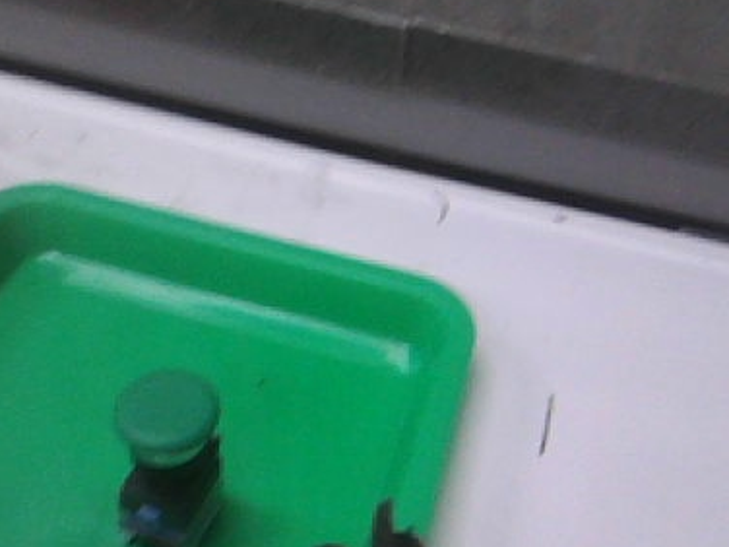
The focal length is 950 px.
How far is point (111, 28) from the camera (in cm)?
56.7
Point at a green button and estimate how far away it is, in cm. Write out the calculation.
Pixel: (169, 408)
Endpoints: (115, 418), (218, 418)
Size in the image = 218 - 115 = 103 px
Physical size: about 3.6 cm
Depth = focal length * physical size / size in the image = 950 * 3.6 / 103 = 33.2 cm
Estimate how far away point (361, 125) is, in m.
0.571
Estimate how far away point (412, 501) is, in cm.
38.3
